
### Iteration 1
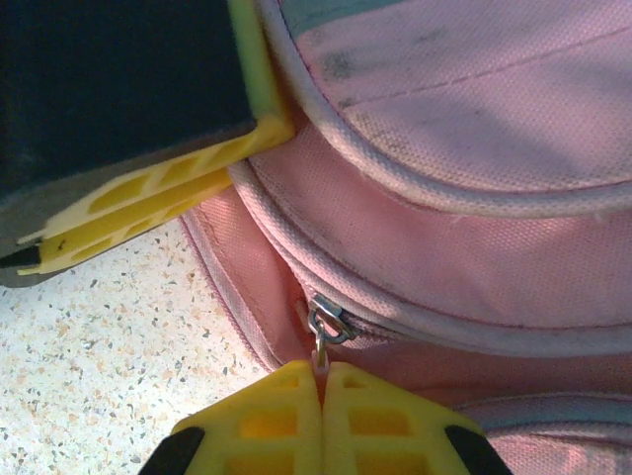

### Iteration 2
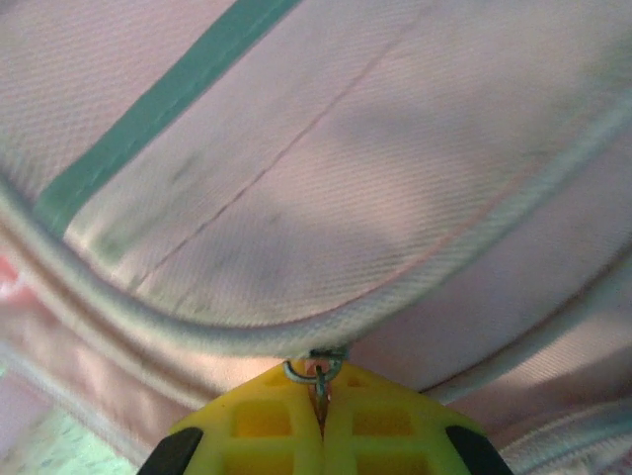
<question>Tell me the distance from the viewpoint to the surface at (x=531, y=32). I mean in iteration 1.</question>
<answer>about 7.3 cm</answer>
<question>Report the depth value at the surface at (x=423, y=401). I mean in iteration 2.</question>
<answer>about 7.1 cm</answer>
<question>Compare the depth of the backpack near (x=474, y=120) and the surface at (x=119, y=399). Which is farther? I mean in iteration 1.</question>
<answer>the surface at (x=119, y=399)</answer>
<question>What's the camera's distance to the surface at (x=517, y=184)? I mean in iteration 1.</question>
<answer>about 7.1 cm</answer>
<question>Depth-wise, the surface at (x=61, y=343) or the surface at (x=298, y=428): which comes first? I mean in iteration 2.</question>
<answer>the surface at (x=298, y=428)</answer>
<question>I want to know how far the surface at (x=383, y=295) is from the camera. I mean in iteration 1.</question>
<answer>about 8.3 cm</answer>
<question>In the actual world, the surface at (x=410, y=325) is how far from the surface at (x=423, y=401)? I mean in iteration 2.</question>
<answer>about 3.4 cm</answer>
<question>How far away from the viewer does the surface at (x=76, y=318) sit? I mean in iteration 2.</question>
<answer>about 11.4 cm</answer>
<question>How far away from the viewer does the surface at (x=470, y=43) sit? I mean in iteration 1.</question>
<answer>about 7.4 cm</answer>
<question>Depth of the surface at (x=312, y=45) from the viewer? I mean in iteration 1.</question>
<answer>about 7.8 cm</answer>
